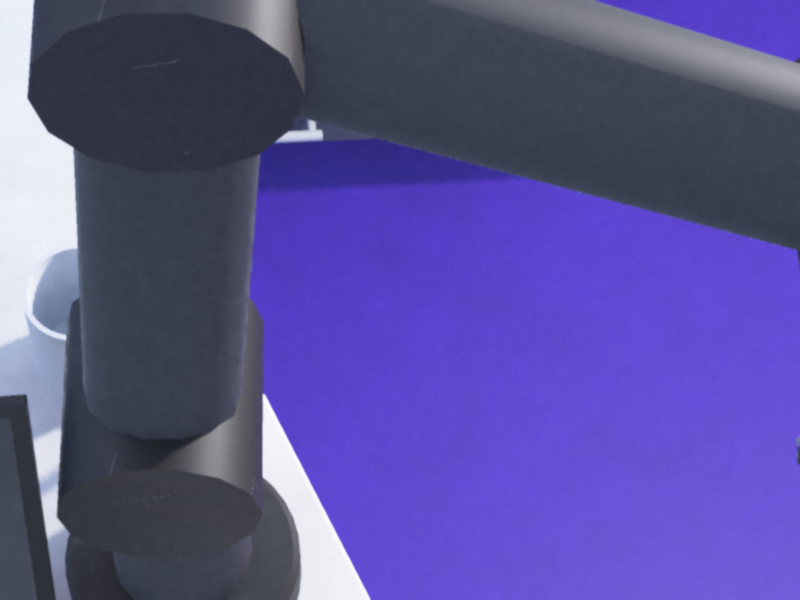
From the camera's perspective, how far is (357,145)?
2667 mm

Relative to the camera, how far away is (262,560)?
1.35 meters

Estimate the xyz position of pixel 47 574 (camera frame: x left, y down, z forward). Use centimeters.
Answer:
(18.7, 14.6, 127.1)

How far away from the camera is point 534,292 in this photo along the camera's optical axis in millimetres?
2573

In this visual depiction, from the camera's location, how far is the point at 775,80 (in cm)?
98.9

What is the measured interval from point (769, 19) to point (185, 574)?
5.404 ft

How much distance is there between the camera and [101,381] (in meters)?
1.12

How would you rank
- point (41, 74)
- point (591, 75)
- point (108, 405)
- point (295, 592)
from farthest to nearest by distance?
point (295, 592)
point (108, 405)
point (591, 75)
point (41, 74)

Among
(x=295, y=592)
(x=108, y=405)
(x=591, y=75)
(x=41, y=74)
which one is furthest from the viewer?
(x=295, y=592)

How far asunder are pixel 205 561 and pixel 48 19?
0.48m

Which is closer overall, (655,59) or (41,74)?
(41,74)

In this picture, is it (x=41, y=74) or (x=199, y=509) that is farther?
(x=199, y=509)

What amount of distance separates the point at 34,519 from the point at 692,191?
440mm

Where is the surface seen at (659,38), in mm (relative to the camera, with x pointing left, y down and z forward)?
(-105, -105, 966)

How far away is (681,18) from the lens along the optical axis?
2764 mm

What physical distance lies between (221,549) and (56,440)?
0.618 ft

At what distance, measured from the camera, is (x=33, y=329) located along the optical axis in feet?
4.52

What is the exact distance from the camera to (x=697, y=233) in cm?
261.4

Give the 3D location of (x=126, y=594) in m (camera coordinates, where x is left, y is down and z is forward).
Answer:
(0.152, 0.164, 1.335)

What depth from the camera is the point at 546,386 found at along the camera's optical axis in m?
2.51

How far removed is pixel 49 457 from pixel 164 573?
0.549ft

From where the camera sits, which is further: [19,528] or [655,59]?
[19,528]

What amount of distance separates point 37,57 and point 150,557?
46.7 centimetres
